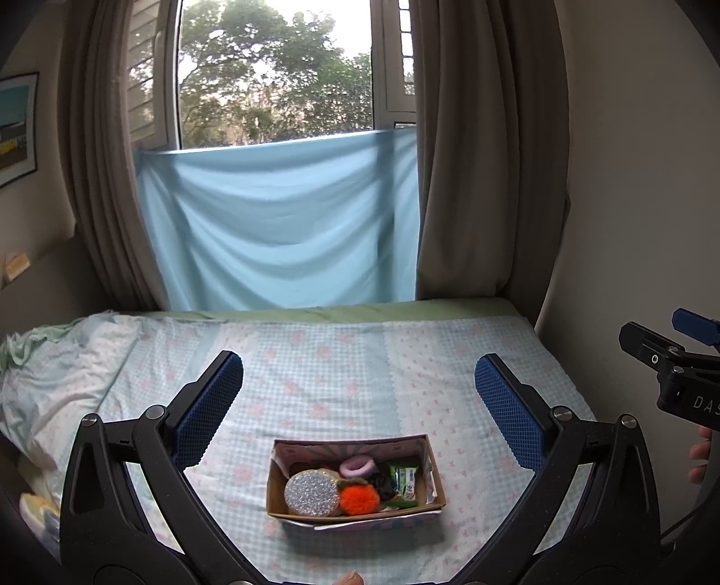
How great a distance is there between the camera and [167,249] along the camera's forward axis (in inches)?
42.98

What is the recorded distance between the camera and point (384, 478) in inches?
17.22

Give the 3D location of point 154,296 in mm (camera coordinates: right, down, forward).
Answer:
(-938, 89, 1007)

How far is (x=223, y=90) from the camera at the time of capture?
2.719 feet

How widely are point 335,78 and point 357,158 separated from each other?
1.114 feet

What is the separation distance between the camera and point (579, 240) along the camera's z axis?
0.75 metres

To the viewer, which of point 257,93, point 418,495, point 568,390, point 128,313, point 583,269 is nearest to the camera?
point 418,495

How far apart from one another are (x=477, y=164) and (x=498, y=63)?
1.206 feet

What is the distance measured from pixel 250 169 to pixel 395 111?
1.973 ft

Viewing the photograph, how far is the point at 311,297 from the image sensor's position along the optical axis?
1.26 m

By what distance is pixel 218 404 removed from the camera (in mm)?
89

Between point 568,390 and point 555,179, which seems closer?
point 568,390

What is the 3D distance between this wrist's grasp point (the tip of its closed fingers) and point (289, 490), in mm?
480

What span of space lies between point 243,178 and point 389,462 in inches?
41.85

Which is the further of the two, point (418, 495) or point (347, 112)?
point (347, 112)

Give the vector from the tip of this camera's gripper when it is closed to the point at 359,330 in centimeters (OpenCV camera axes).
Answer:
(-0.5, 14.0, 77.2)

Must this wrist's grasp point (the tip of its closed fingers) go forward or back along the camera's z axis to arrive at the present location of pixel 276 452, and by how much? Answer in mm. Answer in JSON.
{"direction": "forward", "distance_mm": 322}

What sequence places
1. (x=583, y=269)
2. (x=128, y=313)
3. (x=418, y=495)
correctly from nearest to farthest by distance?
1. (x=418, y=495)
2. (x=583, y=269)
3. (x=128, y=313)

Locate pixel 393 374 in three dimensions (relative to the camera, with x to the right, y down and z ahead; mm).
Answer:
(91, 274, 744)

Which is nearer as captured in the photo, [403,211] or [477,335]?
[477,335]

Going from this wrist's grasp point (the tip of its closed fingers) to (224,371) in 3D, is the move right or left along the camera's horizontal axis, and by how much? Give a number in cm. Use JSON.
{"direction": "left", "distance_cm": 5.4}

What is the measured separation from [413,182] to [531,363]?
78.4 centimetres

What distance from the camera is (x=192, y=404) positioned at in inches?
2.97

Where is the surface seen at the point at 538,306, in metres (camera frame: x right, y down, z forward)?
(0.755, 0.127, 1.003)

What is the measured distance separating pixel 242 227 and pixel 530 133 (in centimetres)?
117.0

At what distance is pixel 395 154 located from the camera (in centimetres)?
98.2

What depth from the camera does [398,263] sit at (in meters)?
1.21
